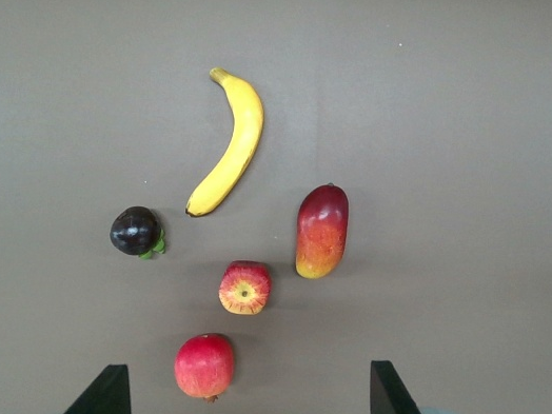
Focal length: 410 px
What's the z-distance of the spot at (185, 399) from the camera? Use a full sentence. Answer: In camera coordinates, the spot at (185, 399) has a depth of 57.4 centimeters.
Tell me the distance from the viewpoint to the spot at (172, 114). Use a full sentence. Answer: As far as I can tell, the spot at (172, 114) is 53.7 centimeters from the camera.
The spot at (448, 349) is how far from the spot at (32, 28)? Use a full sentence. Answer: The spot at (32, 28) and the spot at (448, 349) sit about 70.0 centimeters from each other.
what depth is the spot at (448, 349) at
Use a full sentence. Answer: The camera sees the spot at (448, 349) at a depth of 55.7 centimeters.
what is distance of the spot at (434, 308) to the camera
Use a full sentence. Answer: The estimated depth of the spot at (434, 308) from the camera is 55.2 centimeters.
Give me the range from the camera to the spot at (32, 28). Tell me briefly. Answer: The depth at the spot at (32, 28) is 53.0 centimeters.
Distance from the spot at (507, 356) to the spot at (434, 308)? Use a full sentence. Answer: Taking depth into account, the spot at (434, 308) and the spot at (507, 356) are 12.6 centimeters apart.
